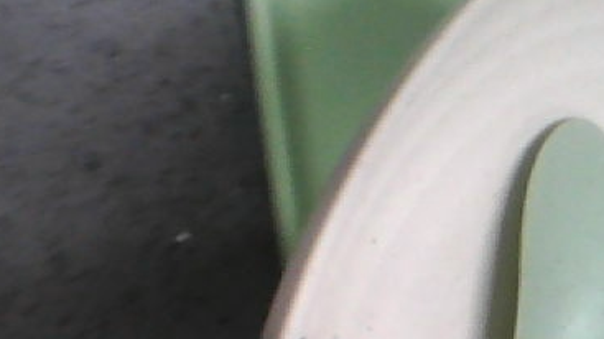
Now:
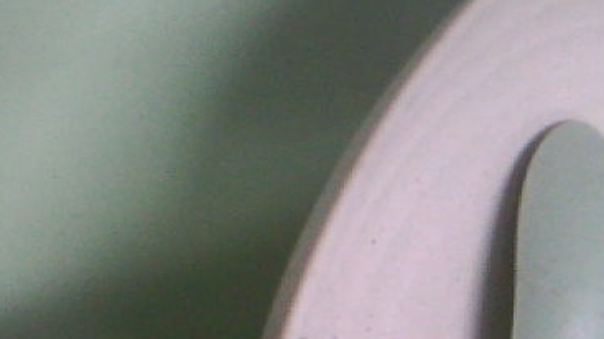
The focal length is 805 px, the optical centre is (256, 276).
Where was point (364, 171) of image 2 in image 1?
moved
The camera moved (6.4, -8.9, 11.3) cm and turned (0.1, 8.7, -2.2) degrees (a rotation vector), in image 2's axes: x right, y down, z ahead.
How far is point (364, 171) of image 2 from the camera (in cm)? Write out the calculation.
Same point in image 1: it moved, so can't triangulate
Depth by eye ≈ 12.8 cm
